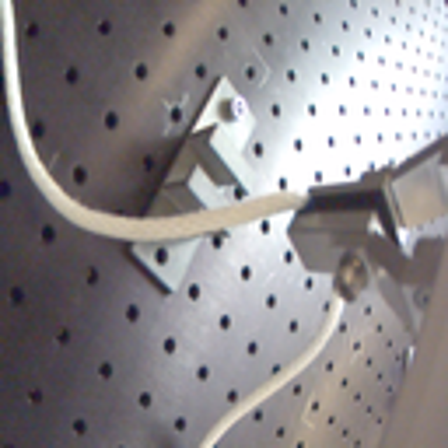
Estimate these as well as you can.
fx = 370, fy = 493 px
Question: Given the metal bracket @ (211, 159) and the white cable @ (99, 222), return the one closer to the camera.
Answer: the white cable

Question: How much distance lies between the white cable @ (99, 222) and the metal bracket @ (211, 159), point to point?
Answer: 65 millimeters

